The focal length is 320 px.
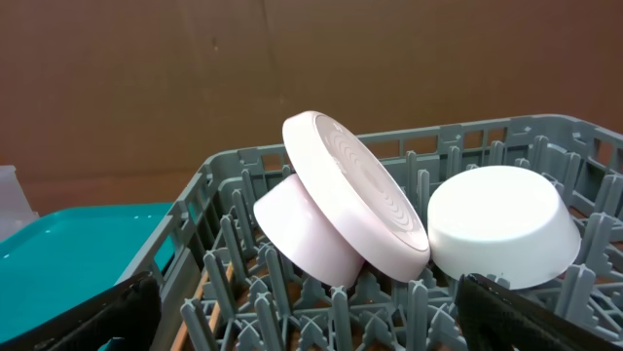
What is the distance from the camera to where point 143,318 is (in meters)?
0.09

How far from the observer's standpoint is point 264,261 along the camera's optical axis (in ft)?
1.18

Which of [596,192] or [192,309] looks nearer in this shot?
[192,309]

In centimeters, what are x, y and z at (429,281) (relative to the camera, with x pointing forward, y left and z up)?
(29.8, -11.5, -10.1)

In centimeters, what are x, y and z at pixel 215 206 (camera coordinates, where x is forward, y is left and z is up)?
(42.9, 12.7, -4.3)

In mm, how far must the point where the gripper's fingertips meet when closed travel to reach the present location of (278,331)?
157

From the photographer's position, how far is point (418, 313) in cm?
21.5

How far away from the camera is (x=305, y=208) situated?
0.854 feet

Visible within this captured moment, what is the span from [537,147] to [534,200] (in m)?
0.24

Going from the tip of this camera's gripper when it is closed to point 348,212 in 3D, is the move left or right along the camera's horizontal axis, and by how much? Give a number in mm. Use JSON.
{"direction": "right", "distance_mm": 27}

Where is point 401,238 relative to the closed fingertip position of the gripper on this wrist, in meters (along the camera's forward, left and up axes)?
(0.143, -0.070, -0.013)

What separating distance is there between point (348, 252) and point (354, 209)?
5.8cm

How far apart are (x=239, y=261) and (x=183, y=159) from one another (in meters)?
0.41

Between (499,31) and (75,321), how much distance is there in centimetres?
62.1

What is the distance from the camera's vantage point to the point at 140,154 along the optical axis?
2.215 ft

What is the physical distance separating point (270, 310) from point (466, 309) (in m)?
0.15

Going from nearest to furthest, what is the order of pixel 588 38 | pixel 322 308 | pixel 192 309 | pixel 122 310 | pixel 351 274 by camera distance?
1. pixel 122 310
2. pixel 192 309
3. pixel 351 274
4. pixel 322 308
5. pixel 588 38

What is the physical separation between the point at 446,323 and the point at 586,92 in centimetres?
52.0

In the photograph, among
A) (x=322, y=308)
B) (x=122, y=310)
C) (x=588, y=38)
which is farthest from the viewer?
(x=588, y=38)

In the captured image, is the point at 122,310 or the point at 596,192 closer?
the point at 122,310

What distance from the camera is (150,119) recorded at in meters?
0.64

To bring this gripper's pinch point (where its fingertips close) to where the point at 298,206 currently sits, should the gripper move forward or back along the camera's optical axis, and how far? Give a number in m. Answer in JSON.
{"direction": "forward", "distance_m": 0.168}

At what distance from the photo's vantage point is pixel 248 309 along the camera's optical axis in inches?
12.14

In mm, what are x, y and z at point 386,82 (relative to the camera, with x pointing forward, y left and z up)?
(551, -137, 160)

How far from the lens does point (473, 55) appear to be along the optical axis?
1.706ft

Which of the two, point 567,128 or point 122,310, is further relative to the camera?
point 567,128

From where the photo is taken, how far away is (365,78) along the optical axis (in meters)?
0.55
